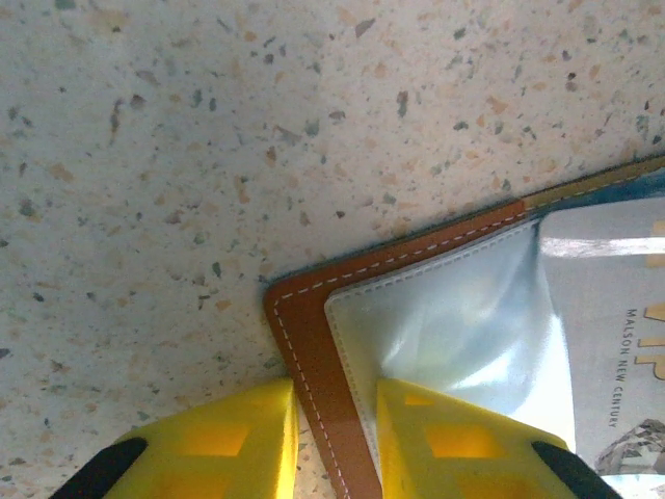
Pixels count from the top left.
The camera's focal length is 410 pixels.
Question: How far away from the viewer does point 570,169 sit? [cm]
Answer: 8.6 centimetres

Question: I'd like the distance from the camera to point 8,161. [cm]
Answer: 6.3 centimetres

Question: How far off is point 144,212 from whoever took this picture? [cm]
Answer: 7.0 centimetres

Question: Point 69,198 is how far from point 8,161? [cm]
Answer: 0.9 centimetres

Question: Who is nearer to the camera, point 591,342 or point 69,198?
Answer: Point 69,198

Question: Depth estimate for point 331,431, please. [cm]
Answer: 9.4 centimetres

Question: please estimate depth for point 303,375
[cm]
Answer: 8.6 centimetres

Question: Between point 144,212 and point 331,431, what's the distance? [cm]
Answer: 6.4 centimetres

